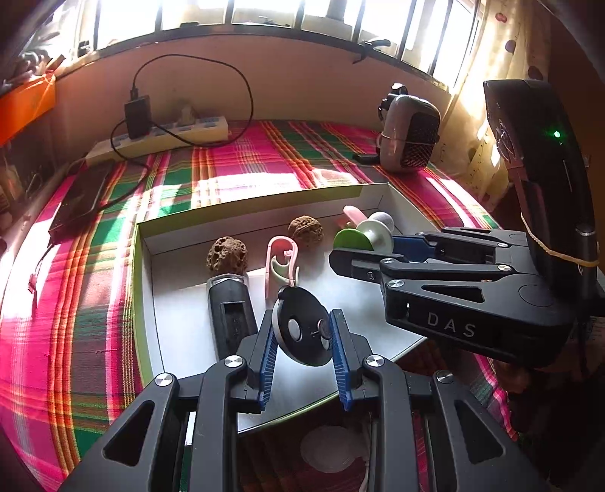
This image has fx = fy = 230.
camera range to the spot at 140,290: 116 millimeters.
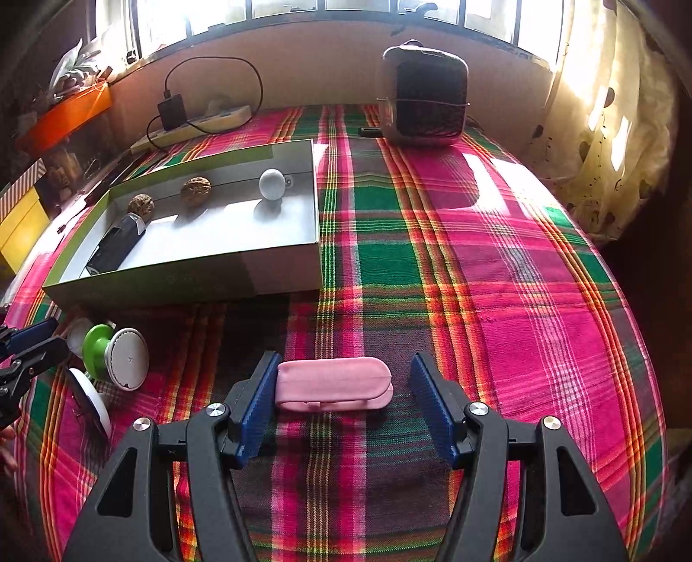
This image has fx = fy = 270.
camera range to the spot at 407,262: 166 millimeters.
